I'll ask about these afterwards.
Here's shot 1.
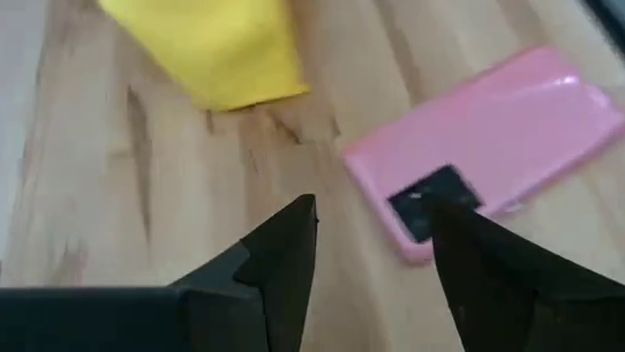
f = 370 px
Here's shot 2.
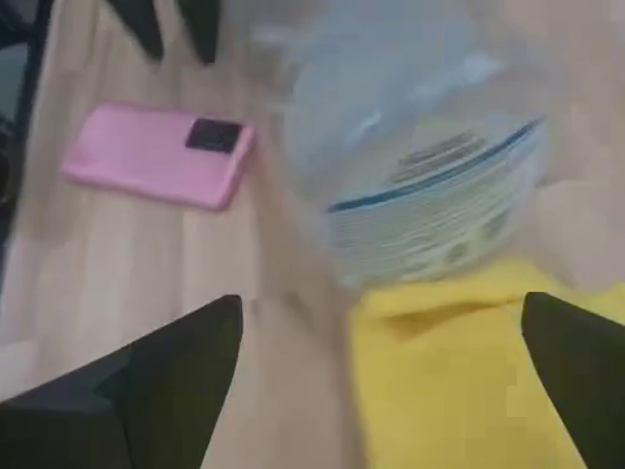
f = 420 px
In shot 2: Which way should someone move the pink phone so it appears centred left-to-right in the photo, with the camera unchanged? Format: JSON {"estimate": "right"}
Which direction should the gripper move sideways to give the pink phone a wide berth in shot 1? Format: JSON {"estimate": "left"}
